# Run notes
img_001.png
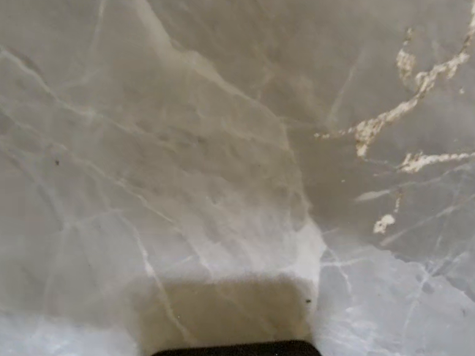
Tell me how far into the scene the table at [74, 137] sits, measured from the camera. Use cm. roughly 11.9cm
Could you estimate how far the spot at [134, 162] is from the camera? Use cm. roughly 12.1cm
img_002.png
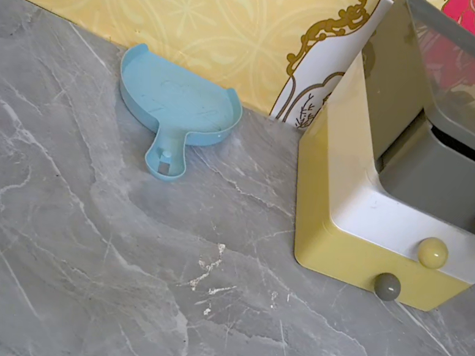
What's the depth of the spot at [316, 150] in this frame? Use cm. roughly 49.5cm
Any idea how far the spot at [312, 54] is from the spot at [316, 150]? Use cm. roughly 12.7cm
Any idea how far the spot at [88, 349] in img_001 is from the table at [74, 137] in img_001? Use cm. roughly 5.8cm
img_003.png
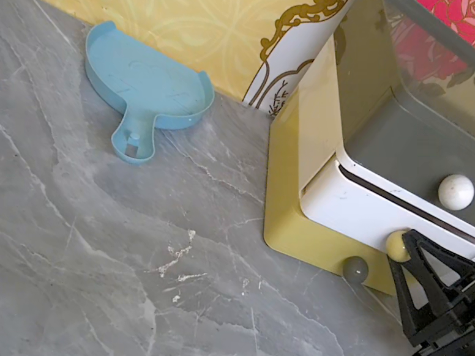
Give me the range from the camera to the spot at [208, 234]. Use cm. roughly 42.1cm
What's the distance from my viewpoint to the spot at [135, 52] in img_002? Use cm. roughly 52.1cm
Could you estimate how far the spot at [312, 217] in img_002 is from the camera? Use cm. roughly 43.3cm
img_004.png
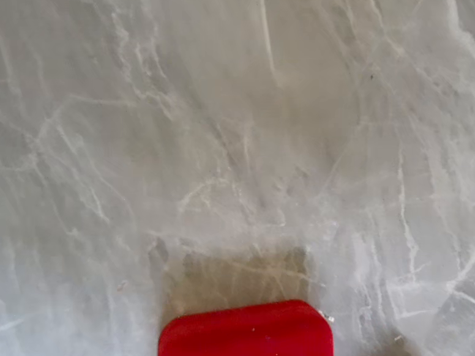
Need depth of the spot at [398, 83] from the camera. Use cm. roughly 15.9cm
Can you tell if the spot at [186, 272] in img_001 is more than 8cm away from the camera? yes
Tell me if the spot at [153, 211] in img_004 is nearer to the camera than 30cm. yes
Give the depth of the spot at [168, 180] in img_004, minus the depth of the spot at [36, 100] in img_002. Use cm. -29.4cm
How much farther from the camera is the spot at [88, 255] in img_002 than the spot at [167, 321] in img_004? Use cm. 21.4cm
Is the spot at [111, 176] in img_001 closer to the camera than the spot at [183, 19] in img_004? yes
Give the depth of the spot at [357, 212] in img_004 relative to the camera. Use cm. roughly 15.7cm
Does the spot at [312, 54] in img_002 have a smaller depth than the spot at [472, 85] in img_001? no
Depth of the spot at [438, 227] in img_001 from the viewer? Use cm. roughly 13.1cm
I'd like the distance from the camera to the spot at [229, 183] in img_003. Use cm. roughly 47.8cm
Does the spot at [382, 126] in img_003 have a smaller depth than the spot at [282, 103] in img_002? yes
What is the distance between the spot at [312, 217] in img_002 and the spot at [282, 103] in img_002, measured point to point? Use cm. roughly 21.4cm
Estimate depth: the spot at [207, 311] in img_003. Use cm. roughly 36.9cm
